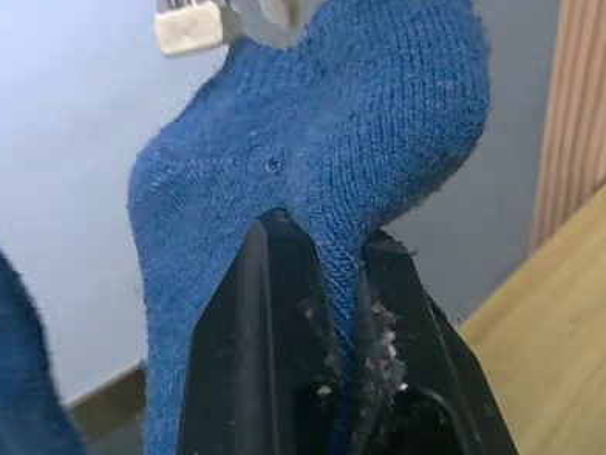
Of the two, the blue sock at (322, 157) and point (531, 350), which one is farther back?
Point (531, 350).

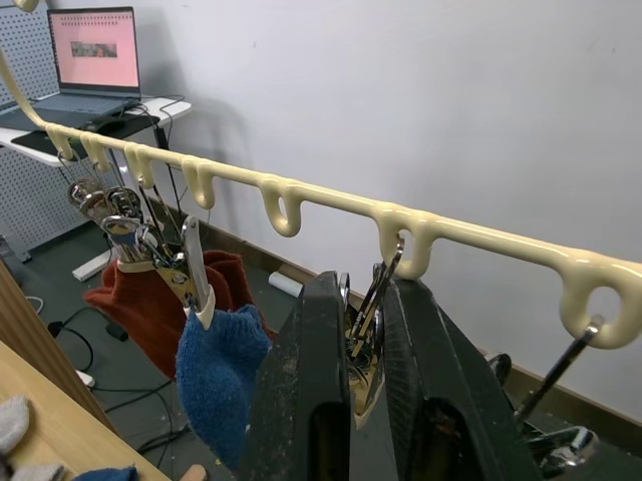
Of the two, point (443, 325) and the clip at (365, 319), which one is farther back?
The clip at (365, 319).

